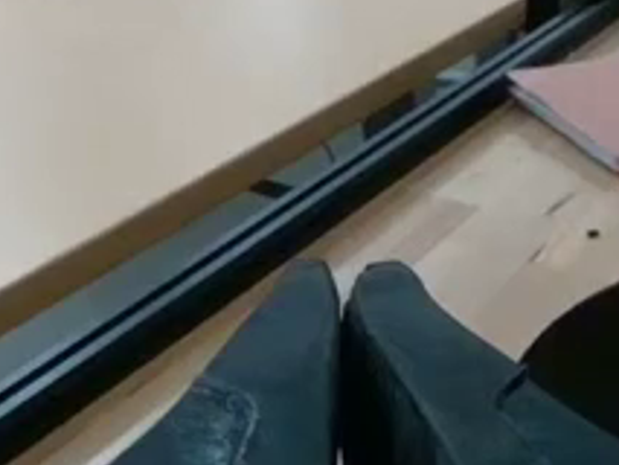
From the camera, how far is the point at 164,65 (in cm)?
81.8

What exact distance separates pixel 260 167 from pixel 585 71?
0.22m

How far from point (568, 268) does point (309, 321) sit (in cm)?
36.2

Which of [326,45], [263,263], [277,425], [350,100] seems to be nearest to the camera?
[277,425]

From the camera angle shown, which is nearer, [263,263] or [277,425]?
[277,425]

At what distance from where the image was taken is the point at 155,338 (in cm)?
40.7

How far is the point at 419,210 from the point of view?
1.610 ft

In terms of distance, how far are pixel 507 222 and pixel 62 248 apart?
0.25 meters

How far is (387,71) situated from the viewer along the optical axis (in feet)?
2.45

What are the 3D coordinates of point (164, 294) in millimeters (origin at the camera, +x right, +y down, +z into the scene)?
(-66, 27, 423)

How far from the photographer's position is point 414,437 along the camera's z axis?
0.07m

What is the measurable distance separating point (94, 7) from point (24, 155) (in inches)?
16.20

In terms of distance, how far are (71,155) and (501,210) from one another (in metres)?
0.33

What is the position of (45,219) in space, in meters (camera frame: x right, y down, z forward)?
(-0.165, -0.009, 0.578)

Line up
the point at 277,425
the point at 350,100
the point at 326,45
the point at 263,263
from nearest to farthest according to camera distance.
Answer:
the point at 277,425
the point at 263,263
the point at 350,100
the point at 326,45

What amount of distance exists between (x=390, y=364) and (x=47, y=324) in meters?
0.47

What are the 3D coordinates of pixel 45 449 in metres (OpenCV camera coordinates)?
(-0.102, 0.082, 0.364)

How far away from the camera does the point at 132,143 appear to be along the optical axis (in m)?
0.67

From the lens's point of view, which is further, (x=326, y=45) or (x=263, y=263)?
(x=326, y=45)

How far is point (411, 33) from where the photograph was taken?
2.703 feet

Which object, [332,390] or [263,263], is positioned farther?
[263,263]

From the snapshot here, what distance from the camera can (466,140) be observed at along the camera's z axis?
1.831 ft

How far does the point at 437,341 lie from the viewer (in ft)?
0.28
